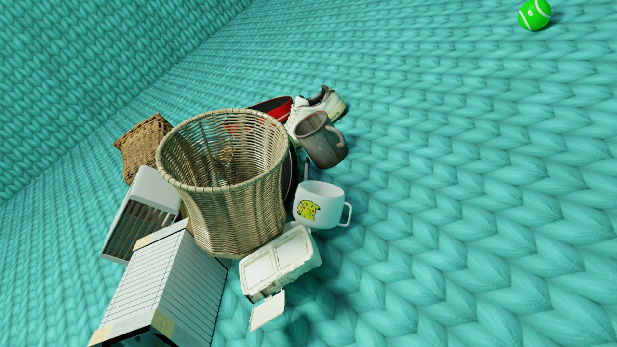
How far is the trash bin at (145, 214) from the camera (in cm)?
109.7
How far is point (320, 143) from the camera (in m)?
0.957
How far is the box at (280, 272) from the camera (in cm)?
73.0
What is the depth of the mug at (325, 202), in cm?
83.8
